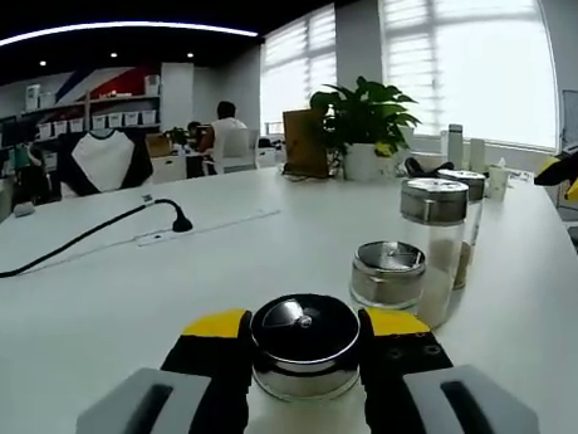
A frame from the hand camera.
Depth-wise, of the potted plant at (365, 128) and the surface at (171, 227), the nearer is the surface at (171, 227).
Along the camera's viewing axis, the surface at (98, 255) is 32.6 centimetres out.
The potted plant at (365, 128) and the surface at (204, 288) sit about 75.0 centimetres from each other.
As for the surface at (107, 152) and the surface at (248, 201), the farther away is the surface at (107, 152).
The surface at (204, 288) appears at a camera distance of 26.9 centimetres.
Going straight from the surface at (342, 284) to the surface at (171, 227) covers 33.2 centimetres.
